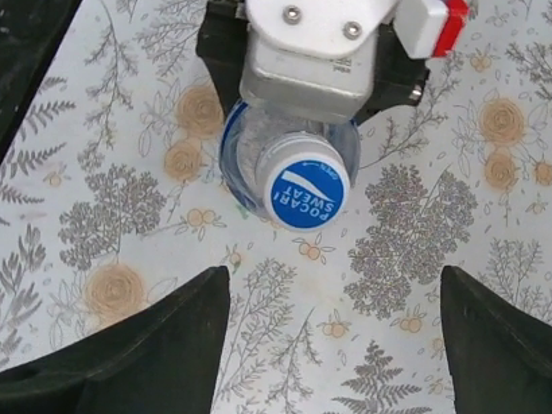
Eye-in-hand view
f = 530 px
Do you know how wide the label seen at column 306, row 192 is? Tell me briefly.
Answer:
That'd be about 2.4 cm.
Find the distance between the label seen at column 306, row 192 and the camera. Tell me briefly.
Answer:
17.4 cm.
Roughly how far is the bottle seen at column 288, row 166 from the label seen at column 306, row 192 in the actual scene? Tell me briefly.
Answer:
Straight line: 1.1 cm.
